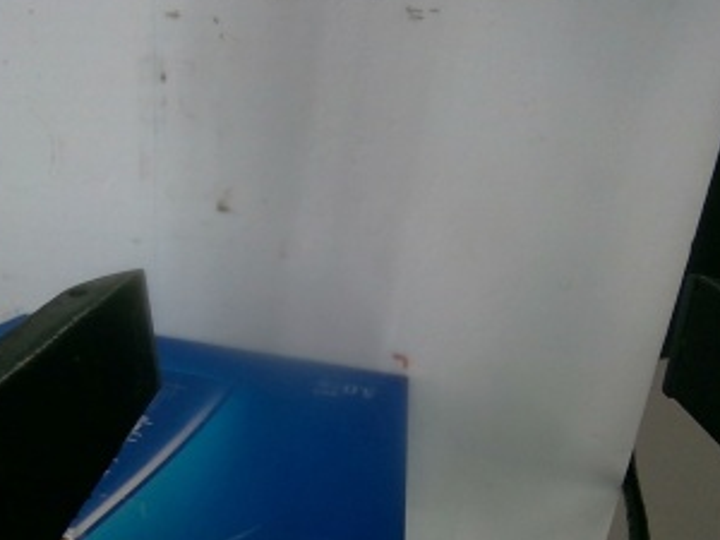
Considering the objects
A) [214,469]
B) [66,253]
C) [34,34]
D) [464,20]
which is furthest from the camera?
[66,253]

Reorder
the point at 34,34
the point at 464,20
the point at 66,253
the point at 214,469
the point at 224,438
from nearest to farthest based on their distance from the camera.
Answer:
the point at 214,469
the point at 224,438
the point at 464,20
the point at 34,34
the point at 66,253

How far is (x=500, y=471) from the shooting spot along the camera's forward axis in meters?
0.324

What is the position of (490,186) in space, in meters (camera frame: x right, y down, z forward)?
(0.070, -0.045, 0.279)

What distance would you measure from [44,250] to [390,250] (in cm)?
20.8

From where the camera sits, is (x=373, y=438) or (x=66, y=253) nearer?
(x=373, y=438)

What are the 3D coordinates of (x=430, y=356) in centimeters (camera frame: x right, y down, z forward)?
(4.2, 5.1, 30.8)

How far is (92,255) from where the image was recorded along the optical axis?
0.311 meters

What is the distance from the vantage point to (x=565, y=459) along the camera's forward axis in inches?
12.55

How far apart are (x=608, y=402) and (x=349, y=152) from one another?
20.9 cm

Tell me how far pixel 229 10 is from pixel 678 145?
9.48 inches

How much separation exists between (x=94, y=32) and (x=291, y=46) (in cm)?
10.8

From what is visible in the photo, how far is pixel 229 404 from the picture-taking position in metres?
0.262

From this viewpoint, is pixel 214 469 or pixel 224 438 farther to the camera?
pixel 224 438

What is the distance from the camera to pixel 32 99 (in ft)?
0.950

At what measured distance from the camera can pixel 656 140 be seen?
0.873ft

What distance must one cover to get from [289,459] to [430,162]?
0.540 ft

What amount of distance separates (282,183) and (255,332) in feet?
0.299

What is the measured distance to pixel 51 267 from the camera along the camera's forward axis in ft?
1.033

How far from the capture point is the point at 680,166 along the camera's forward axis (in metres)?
0.269

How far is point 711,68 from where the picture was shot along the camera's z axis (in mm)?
255

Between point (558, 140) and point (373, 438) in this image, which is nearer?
point (373, 438)

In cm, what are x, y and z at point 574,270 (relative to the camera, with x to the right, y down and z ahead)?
(11.8, 0.0, 28.7)
